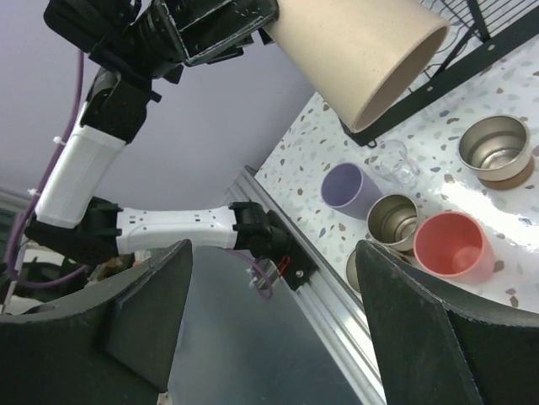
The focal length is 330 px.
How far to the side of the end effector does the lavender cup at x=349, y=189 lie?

Right by 0.124 meters.

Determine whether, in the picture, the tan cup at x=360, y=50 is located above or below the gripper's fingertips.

Above.

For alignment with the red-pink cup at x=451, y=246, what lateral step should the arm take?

Right by 0.232 meters.

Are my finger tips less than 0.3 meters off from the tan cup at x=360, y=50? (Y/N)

Y.

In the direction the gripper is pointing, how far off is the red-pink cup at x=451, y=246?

Around 0.155 meters.

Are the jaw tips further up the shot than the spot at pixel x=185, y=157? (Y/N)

N.

